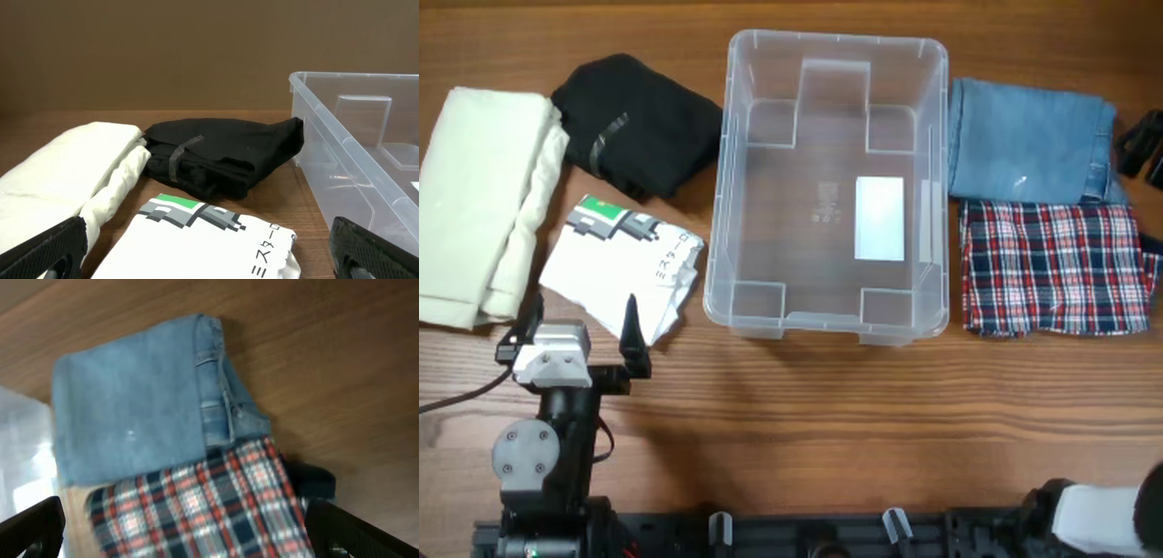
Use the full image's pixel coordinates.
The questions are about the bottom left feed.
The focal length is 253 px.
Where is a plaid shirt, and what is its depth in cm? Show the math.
Pixel: (201, 510)
Edge pixels: (89, 496), (295, 496)
Apparent size = 295 - 89 = 206 px
Physical size ≈ 22.4 cm
Depth = focal length * physical size / apparent size = 253 * 22.4 / 206 = 27.5 cm
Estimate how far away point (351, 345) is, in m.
0.282
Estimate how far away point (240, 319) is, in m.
0.319
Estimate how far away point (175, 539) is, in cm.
26.0
